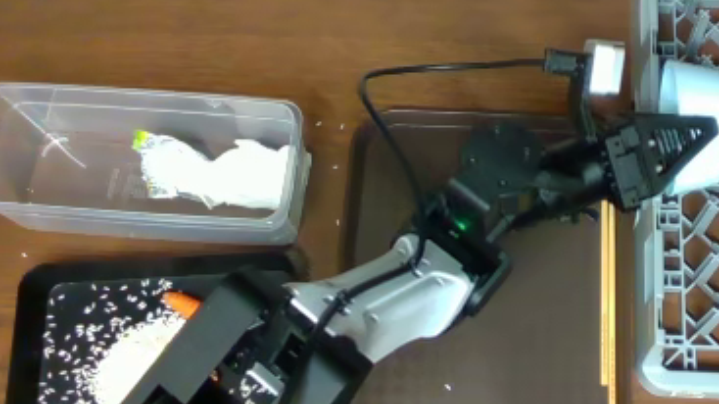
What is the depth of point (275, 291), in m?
0.491
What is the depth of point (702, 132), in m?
0.705
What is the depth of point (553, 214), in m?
0.692
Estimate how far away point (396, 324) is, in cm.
56.0
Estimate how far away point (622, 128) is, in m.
0.655
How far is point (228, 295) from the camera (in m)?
0.475
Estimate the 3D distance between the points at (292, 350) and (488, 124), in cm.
21.3
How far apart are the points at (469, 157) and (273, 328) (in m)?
0.186
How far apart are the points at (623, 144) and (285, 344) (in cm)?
28.9
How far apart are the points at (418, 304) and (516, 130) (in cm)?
13.7
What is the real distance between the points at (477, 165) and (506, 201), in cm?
3.1
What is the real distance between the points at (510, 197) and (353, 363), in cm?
18.1
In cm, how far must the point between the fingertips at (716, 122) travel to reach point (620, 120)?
8.8
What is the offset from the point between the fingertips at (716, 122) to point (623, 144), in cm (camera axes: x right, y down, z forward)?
-8.2, 2.1, -5.7
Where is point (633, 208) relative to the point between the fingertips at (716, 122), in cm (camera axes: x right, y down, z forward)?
-7.2, 6.8, -4.3
